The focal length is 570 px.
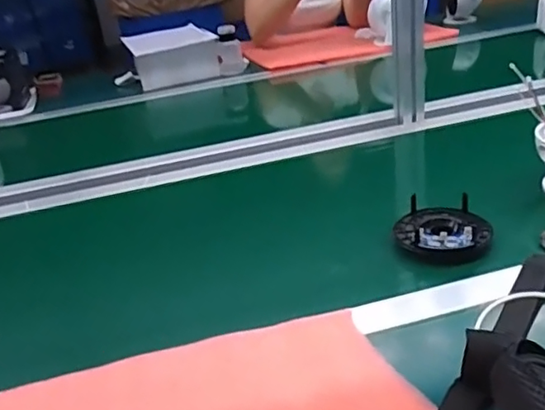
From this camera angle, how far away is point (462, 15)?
63.24 inches

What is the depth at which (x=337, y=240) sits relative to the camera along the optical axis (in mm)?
1918

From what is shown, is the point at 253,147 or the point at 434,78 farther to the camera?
the point at 434,78

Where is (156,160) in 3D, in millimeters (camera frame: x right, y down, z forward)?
(-196, -75, 958)

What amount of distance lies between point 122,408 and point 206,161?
22.20 inches

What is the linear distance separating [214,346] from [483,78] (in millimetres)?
1441

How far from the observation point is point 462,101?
39.47 inches

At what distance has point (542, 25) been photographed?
1.403 metres

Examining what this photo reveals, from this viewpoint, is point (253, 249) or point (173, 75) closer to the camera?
point (173, 75)

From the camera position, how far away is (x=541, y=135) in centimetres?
68.5

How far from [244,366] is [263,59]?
133.0cm

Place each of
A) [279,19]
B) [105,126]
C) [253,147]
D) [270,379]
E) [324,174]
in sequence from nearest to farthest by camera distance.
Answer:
[270,379], [253,147], [105,126], [279,19], [324,174]

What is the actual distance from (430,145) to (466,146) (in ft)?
0.207

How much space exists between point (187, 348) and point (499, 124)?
664 millimetres

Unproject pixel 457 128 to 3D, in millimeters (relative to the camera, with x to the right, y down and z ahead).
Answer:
(314, -130, 965)

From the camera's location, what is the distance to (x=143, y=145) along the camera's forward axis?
1415 mm

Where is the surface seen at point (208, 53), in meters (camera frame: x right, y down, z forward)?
(-0.155, -0.368, 1.378)

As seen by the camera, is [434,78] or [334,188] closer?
[434,78]

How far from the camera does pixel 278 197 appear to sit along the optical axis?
6.074ft

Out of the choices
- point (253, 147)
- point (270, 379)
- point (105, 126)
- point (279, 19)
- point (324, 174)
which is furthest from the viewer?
point (324, 174)

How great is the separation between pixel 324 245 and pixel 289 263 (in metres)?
0.137

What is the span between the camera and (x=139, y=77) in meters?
1.368

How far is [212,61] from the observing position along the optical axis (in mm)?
1389
